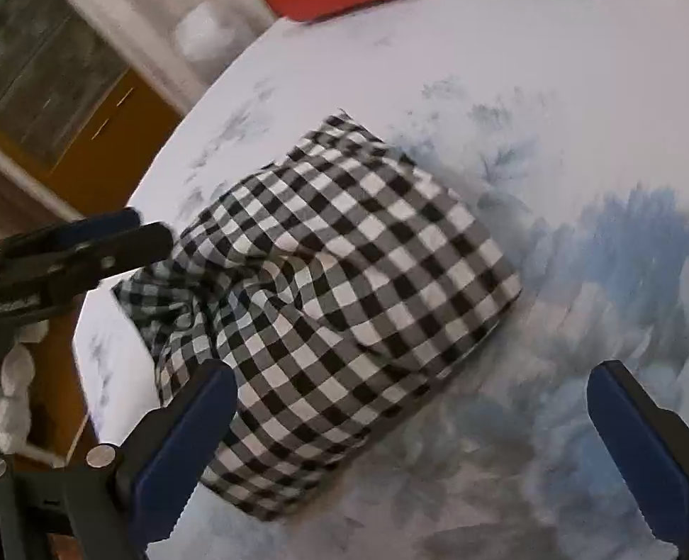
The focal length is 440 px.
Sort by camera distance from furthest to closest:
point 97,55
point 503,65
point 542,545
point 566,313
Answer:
point 97,55, point 503,65, point 566,313, point 542,545

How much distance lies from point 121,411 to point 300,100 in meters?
0.409

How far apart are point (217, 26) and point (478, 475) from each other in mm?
1534

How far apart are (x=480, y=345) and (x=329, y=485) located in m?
0.126

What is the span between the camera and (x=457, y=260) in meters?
0.216

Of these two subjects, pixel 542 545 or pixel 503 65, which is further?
pixel 503 65

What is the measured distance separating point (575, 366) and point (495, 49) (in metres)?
0.280

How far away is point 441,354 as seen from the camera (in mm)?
215

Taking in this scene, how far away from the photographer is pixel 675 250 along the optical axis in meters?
0.181

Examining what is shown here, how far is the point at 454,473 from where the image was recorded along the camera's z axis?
0.209 m

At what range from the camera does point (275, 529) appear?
0.255 metres

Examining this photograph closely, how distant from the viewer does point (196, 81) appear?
1.461m

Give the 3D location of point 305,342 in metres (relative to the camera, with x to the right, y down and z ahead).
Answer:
(-0.019, 0.031, 0.213)

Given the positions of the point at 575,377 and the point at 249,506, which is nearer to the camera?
the point at 575,377

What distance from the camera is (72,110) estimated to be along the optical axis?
1.463 m

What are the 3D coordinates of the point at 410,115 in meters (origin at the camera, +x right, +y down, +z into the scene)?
(0.055, -0.142, 0.353)

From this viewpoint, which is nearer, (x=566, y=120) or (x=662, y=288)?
(x=662, y=288)

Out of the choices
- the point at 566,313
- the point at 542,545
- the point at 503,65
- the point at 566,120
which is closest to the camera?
the point at 542,545

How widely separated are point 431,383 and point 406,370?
20 millimetres

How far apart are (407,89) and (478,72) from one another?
0.071 meters

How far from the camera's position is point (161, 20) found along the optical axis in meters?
1.451

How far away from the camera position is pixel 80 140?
4.593ft

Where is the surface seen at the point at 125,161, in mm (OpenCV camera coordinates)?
(-909, -446, 1561)
